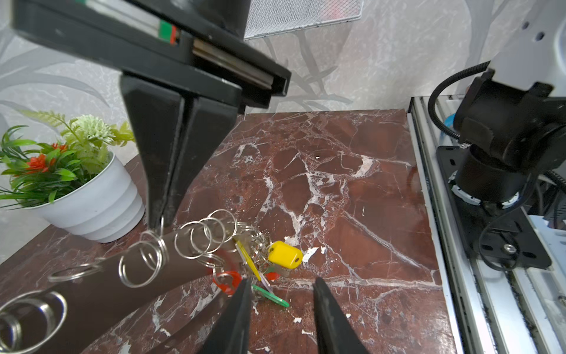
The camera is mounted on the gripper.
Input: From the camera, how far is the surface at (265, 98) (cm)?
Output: It's about 12.5 centimetres away.
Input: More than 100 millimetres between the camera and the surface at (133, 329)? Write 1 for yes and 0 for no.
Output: 1
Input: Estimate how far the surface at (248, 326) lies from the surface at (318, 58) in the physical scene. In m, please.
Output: They're about 0.581 metres apart.
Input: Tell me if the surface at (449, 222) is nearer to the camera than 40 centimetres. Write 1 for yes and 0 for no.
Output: 1
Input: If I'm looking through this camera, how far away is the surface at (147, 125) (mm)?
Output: 82 millimetres from the camera.
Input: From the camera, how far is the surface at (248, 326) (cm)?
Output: 8.9 centimetres.
